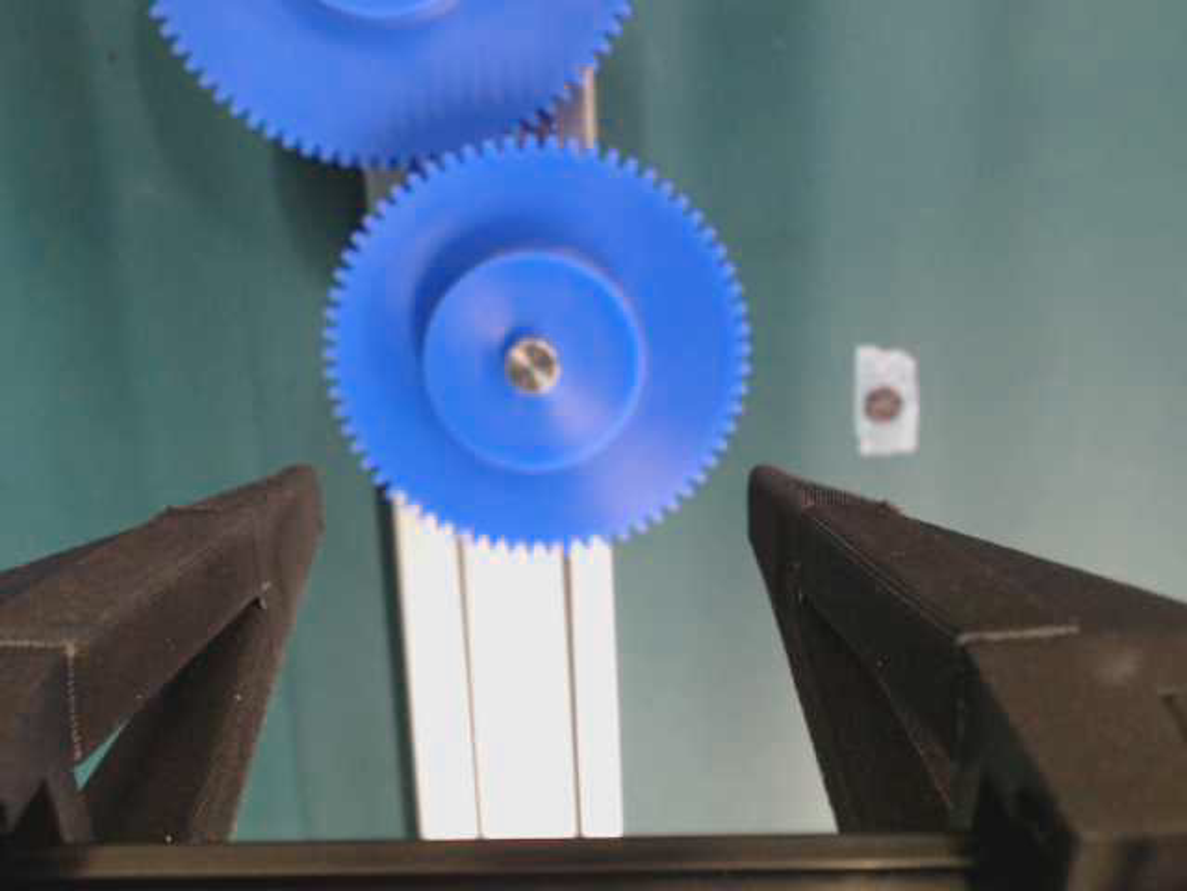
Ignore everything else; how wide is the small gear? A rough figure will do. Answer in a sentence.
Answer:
It's about 10 cm across.
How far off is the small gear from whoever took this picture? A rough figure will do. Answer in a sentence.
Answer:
It's roughly 26 cm from the lens.
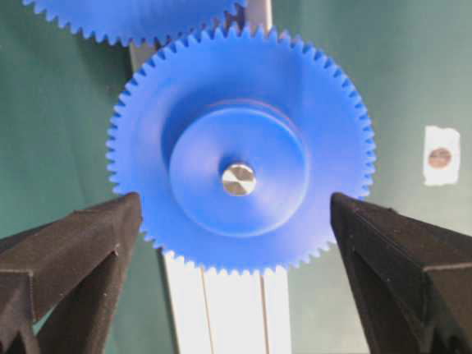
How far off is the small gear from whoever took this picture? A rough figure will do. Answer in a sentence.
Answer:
It's roughly 18 cm from the lens.
